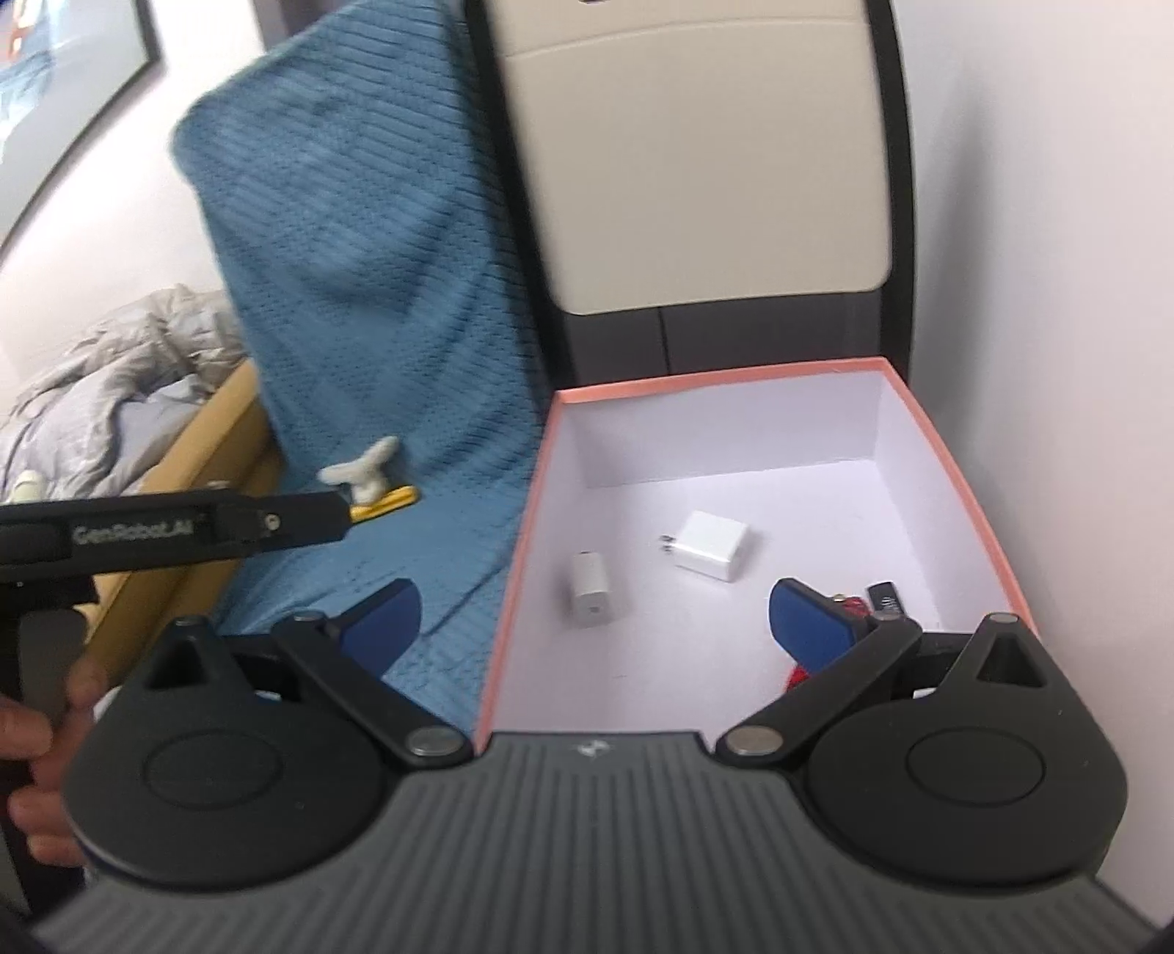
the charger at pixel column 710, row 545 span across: 5.9 cm
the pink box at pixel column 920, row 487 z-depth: 38.6 cm
